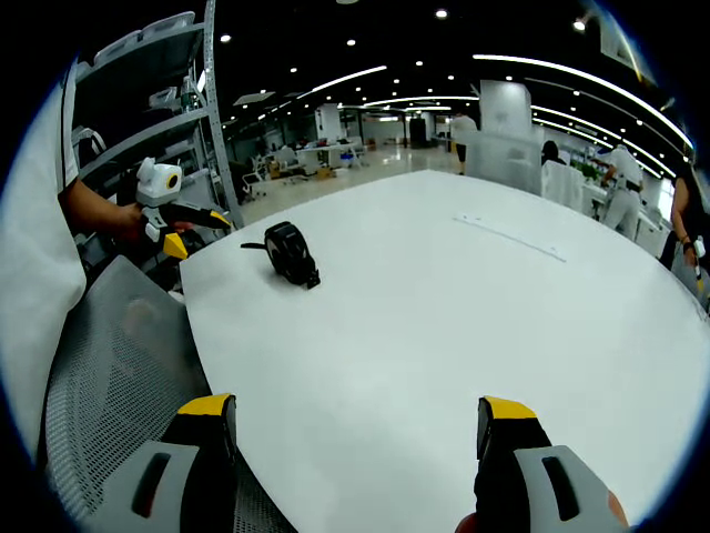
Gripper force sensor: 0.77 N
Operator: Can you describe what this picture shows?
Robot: A wide fisheye view of a white table with a black tape measure on it, gripper jaws at the bottom edge, and a large office with people, desks and metal shelving behind.
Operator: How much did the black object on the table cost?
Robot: The photo can't show that.
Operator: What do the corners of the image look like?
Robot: Dark, from the round fisheye view.
Operator: Give me the depth of the spot at pixel (x=311, y=132). Give it in millimeters. Tell me briefly.
Robot: 5273 mm from the camera.
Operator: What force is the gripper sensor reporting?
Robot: 0.77 N
Operator: Let me know the depth of the spot at pixel (x=416, y=308). Give it in millimeters. Tell me briefly.
Robot: Maybe 284 mm.
Operator: Verify: the tape measure at (x=291, y=252) has smaller depth from the camera than the spot at pixel (x=318, y=405).
Robot: No.
